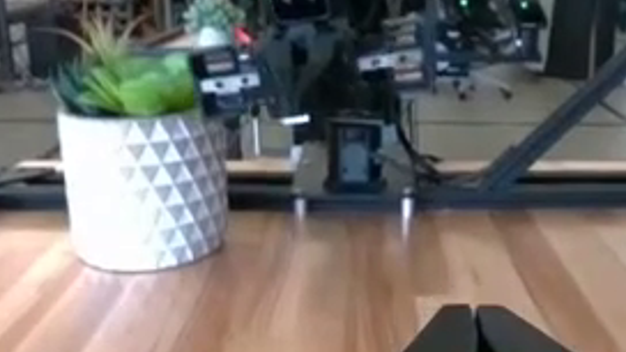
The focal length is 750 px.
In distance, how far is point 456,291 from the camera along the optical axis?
0.577m

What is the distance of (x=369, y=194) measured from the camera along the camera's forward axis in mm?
759

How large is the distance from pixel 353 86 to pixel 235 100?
0.096m

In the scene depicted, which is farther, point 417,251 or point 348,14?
point 417,251

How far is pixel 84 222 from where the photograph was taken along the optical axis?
63.8cm

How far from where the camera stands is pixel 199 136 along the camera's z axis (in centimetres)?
62.1

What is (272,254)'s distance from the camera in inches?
25.97

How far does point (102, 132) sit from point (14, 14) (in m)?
5.391

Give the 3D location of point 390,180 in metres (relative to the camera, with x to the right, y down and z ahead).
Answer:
(0.082, 0.005, 0.772)

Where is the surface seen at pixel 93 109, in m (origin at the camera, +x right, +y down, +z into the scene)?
(-0.167, -0.051, 0.609)

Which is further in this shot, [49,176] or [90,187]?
[49,176]

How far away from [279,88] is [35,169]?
37.2 cm

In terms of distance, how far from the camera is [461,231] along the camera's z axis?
70.3 centimetres

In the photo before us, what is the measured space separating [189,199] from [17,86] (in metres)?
5.484

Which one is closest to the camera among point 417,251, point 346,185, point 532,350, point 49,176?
point 532,350

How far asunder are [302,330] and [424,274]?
13.3cm

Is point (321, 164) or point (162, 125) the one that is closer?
point (162, 125)

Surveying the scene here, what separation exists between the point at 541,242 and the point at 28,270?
44.0cm

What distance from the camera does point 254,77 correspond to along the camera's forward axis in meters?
0.606

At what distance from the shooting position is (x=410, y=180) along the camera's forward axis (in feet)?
2.529

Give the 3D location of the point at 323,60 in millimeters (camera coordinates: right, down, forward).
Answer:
(10, -90, 599)

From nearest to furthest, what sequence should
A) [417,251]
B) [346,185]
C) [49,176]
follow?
[417,251] → [346,185] → [49,176]

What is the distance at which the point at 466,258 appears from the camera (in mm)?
639
